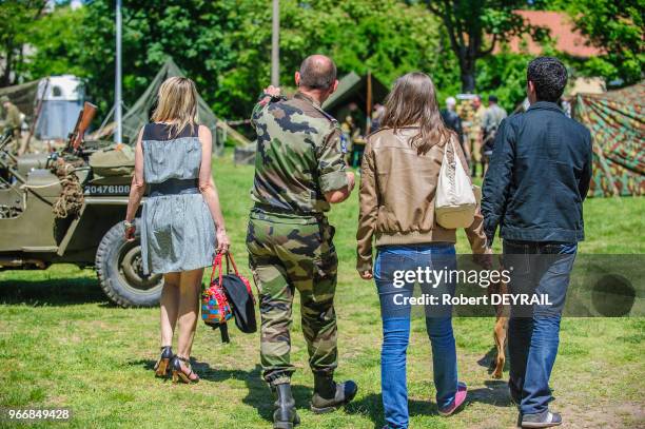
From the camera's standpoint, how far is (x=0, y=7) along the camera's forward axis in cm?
3434

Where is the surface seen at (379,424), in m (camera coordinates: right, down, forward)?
(0.31, 1.15, 5.12)

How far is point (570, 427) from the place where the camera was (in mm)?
4984

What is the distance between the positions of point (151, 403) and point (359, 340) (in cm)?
217

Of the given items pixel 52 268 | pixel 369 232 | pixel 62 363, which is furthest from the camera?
pixel 52 268

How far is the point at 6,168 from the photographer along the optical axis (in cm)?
836

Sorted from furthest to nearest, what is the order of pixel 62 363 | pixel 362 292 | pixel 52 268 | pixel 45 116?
pixel 45 116, pixel 52 268, pixel 362 292, pixel 62 363

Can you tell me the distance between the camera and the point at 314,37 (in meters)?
38.9

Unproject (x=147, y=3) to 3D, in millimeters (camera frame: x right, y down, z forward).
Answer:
(-6626, -7959, 35344)

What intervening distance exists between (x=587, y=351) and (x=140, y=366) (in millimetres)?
3159

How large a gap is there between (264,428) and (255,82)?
35715 millimetres

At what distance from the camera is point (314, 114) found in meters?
5.02

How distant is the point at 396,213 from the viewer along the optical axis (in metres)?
4.75

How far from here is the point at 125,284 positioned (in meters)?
8.34

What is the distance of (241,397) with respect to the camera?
18.8 feet

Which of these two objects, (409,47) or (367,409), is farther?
(409,47)

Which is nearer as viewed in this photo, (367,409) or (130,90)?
(367,409)

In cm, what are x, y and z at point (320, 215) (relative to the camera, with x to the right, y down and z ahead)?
(-1, 1, 511)

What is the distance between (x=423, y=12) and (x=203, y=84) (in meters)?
12.0

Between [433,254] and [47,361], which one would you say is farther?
[47,361]

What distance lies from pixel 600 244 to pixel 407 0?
111 feet

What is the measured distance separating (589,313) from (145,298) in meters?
3.86

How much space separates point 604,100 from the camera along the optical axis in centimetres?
1689
